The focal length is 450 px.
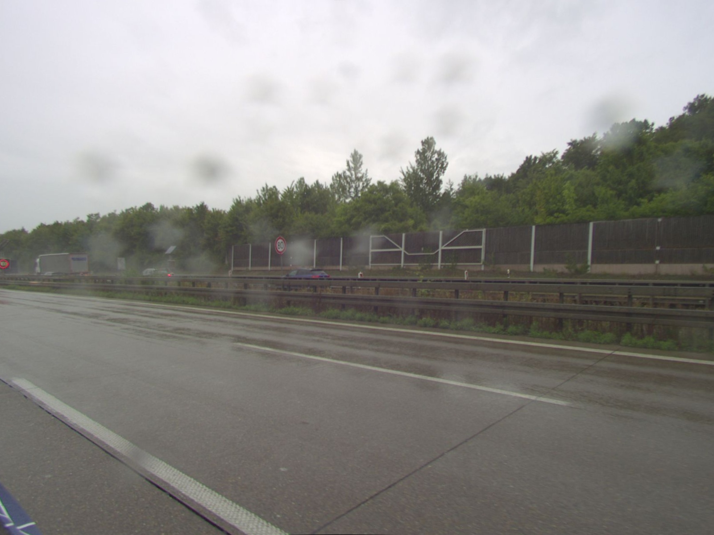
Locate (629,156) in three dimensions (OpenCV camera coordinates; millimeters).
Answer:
(22996, -9115, 38368)

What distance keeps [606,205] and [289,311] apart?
26.9 meters

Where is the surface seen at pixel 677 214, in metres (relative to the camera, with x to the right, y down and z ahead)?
(20.38, -3.31, 29.08)

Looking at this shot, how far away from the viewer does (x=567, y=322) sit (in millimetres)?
10976

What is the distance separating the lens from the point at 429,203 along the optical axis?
197 ft

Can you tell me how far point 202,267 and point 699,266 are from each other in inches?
2273

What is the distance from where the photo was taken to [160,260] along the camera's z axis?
2903 inches

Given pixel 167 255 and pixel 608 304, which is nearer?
pixel 608 304

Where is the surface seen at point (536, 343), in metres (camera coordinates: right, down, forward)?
(3.51, 1.45, 8.87)

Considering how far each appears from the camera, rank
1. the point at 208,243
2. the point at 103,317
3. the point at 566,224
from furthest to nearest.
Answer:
the point at 208,243, the point at 566,224, the point at 103,317

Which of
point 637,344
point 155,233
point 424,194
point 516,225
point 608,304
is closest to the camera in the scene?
point 637,344

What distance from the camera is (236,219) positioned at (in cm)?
6074

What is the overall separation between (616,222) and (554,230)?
405 centimetres

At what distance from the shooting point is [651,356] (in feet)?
27.1

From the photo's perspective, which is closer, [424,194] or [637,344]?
[637,344]

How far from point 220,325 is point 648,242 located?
2940cm

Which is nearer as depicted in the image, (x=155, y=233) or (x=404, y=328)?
(x=404, y=328)

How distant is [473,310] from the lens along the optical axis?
1105 centimetres

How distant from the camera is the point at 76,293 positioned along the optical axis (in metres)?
27.9

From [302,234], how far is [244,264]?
473 inches

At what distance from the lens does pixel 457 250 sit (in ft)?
127

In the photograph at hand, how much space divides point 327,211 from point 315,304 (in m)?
57.6

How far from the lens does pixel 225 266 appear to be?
204ft
